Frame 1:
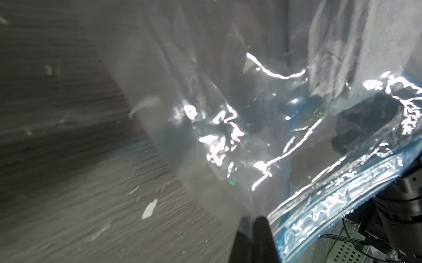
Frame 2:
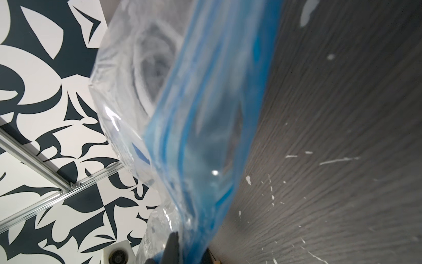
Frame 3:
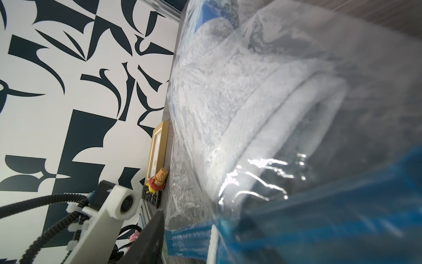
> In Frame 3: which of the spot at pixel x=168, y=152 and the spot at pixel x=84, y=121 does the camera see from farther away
spot at pixel x=84, y=121
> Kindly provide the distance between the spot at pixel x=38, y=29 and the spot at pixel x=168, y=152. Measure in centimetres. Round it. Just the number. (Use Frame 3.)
55
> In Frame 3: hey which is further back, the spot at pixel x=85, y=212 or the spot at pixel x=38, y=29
spot at pixel x=38, y=29
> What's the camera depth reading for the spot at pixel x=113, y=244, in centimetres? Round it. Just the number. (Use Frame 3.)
17
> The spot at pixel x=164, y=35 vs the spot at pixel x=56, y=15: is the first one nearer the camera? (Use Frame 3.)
No
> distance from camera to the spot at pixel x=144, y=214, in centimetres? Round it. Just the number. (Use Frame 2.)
74
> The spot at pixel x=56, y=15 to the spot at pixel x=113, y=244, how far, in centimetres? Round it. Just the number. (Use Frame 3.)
68
